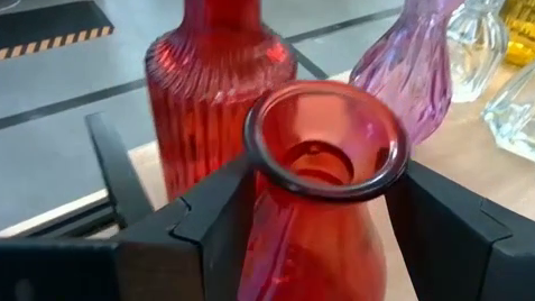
Prompt: Suppose a grasp at the current spot misses the pink vase seen at x=399, y=72. Seen from the camera, which side of the empty grasp is the pink vase seen at x=399, y=72 on, left or right?
1) right
2) left
Response: 1

Prompt: If a divider were set up midway between the pink vase seen at x=399, y=72 and the red vase seen at x=218, y=61, which compartment would the red vase seen at x=218, y=61 end up in, from the camera's view: right or left?
1) left
2) right
Response: 1

Prompt: Rebuilding this photo as paper cutout layers, should the red vase seen at x=218, y=61 be placed in front of the pink vase seen at x=399, y=72?
1) no
2) yes
Response: 2

Prompt: If I tell someone to run a cable straight from the camera to one object, which needs more cable, the red vase seen at x=218, y=61 or the pink vase seen at x=399, y=72?
1) the red vase
2) the pink vase
Response: 2

